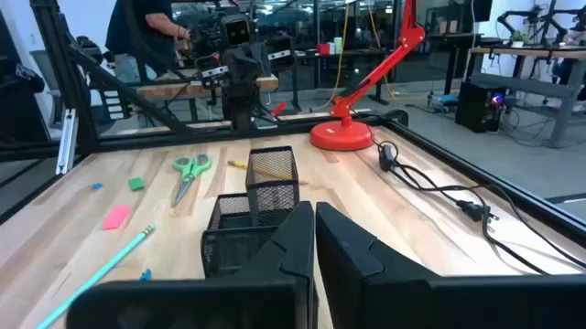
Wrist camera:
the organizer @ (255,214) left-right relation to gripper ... left
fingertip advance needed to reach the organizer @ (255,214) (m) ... 0.17
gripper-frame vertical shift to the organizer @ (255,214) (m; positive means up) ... -0.10
